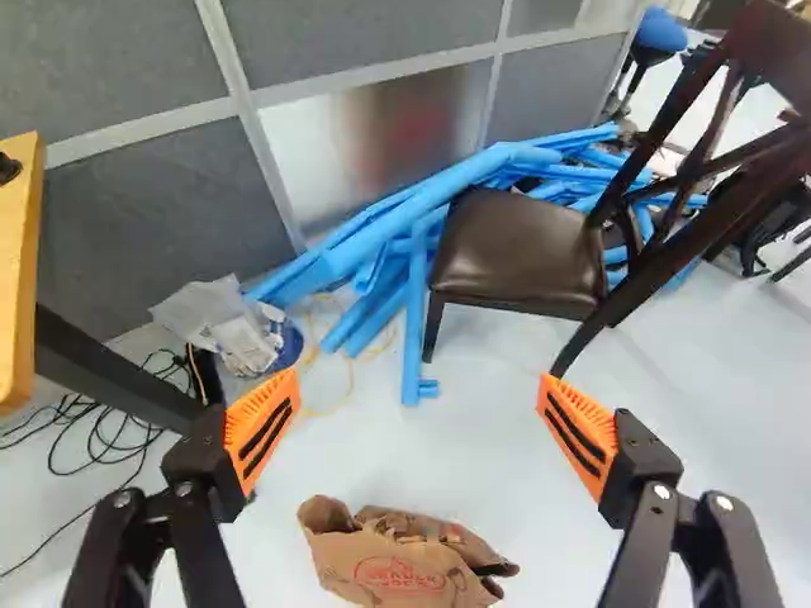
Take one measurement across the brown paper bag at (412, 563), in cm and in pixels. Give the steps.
Real size ≈ 31.7 cm
Opposite edges: (310, 544), (490, 579)
Size in the image = √((490 − 310)² + (579 − 544)²) = 183 px
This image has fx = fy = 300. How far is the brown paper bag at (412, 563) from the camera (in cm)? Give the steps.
Distance = focal length × real size ÷ size in the image = 300 × 31.7 ÷ 183 = 52.0 cm
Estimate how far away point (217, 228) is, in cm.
87.3
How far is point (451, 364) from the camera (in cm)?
106.1
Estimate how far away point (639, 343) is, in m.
1.138
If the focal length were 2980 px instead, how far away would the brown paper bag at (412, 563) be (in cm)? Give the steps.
Distance = focal length × real size ÷ size in the image = 2980 × 31.7 ÷ 183 = 516.2 cm
